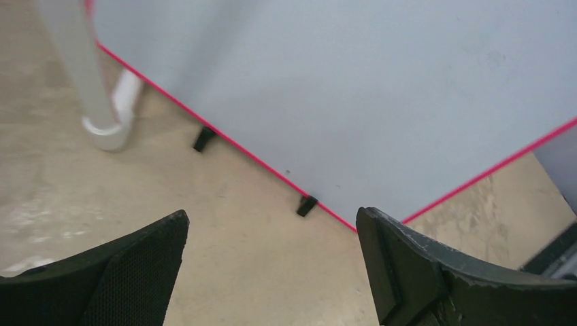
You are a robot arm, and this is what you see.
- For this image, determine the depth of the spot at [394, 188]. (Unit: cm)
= 31.1
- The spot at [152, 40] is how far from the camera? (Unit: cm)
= 30.2
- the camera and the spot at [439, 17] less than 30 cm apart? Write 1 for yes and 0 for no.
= 1
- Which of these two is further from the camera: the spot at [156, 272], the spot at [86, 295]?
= spot at [156, 272]
